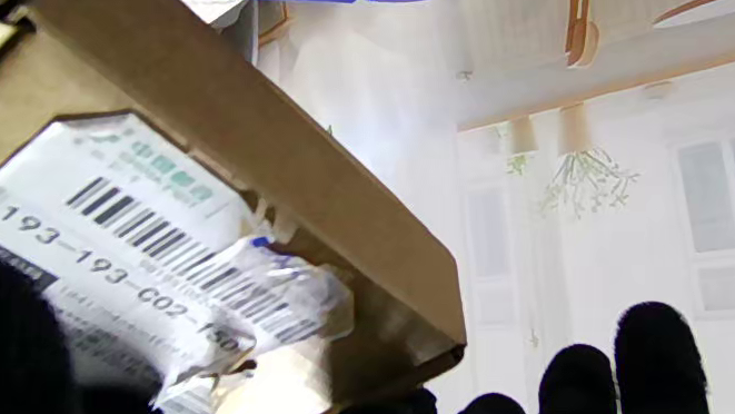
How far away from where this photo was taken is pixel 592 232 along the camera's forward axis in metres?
0.572

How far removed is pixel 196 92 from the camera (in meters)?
0.100

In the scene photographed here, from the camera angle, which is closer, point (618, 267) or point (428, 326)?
point (428, 326)

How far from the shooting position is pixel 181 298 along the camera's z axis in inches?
4.82

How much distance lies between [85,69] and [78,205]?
2.8cm

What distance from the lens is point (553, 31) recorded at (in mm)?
614

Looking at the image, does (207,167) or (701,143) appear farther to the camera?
(701,143)

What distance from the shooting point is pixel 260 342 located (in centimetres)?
13.2

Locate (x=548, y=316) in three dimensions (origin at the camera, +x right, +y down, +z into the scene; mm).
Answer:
(179, 107, 594)

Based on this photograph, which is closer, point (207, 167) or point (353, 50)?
point (207, 167)

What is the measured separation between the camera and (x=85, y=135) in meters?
0.095

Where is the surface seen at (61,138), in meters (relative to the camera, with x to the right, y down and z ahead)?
(-0.046, -0.011, 0.095)

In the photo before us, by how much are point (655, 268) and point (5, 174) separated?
0.537 metres

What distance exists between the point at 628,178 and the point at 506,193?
0.129 metres

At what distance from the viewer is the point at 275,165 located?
0.109 metres

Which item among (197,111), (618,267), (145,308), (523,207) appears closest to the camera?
(197,111)

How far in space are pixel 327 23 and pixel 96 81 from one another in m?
0.649

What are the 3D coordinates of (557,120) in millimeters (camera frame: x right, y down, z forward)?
(196, -89, 606)

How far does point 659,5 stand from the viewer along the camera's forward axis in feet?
1.790

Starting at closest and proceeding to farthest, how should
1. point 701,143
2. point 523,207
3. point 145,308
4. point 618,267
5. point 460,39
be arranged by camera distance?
point 145,308 → point 701,143 → point 618,267 → point 523,207 → point 460,39

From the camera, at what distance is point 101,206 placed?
4.14 inches

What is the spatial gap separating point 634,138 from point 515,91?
0.140 metres
